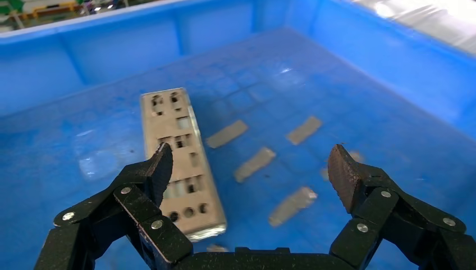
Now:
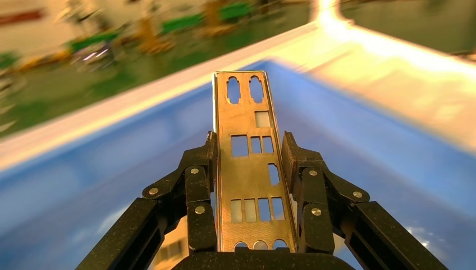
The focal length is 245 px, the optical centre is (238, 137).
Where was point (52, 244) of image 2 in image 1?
[49, 130]
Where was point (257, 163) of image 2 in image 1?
moved
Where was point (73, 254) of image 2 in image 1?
[70, 140]
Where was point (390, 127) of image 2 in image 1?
[445, 47]
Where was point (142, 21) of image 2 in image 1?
out of view
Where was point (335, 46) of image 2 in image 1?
out of view
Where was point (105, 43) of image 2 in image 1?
out of view
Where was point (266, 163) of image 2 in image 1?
moved
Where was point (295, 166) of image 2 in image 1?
on the gripper
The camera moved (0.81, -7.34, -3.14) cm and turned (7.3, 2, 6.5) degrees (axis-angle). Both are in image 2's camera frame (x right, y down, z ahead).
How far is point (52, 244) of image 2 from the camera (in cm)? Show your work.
Same point in image 1: (49, 130)
Lens distortion: small
With the camera's turn undone = (49, 130) rotated by (-7.3, -2, -6.5) degrees = (35, 184)
Shift in y = 184 − 244 = -60 px
Pixels from centre = 184 − 137 = 47 px
Depth = (focal length × move down − pixels from centre × move ahead) / shift = (245 × (-7.34) − 47 × (-3.14)) / (-60) = (-1798.3 − (-147.58)) / (-60) = -1650.72 / (-60) = 27.5 cm
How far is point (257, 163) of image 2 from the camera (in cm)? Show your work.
Same point in image 1: it moved, so can't triangulate
Depth by eye ≈ 15.3 cm
